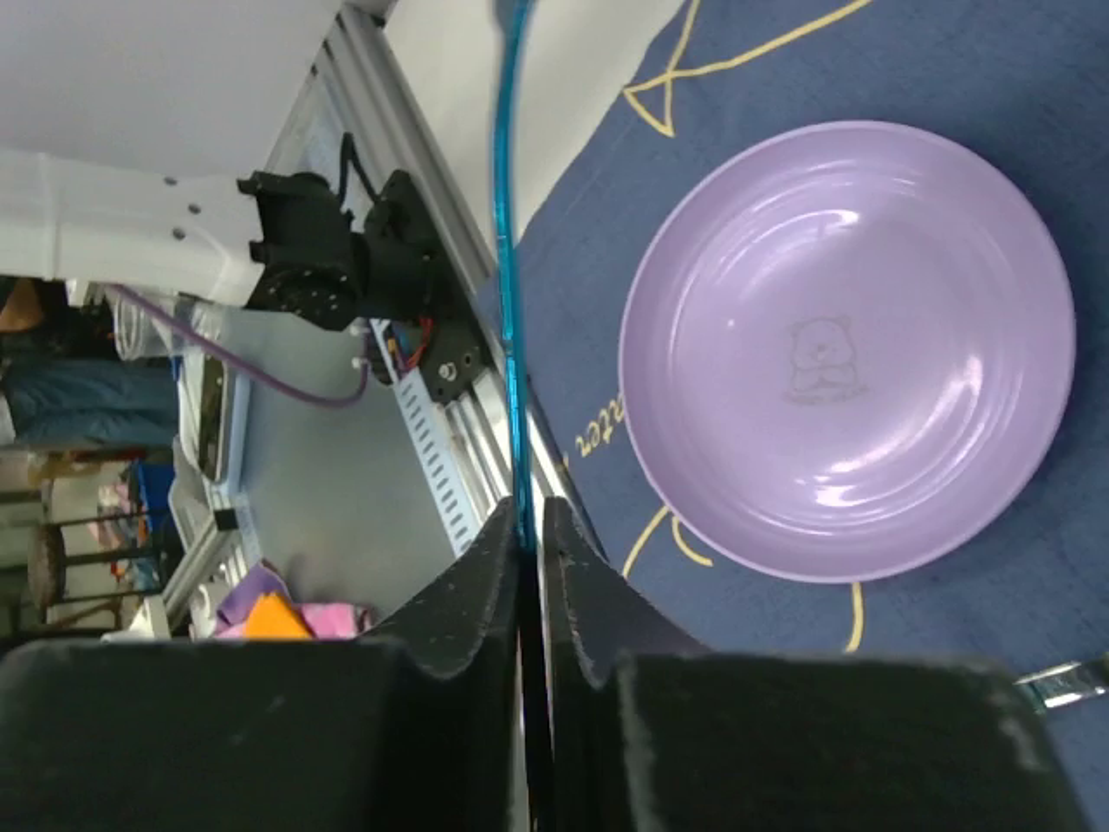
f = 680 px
Report the depth value at the plate at (849, 328). Tell me briefly.
Answer: Roughly 12.0 in.
Planning a pinch grasp: is the plate at (849, 328) narrower than the 20 in finger gap?
Answer: yes
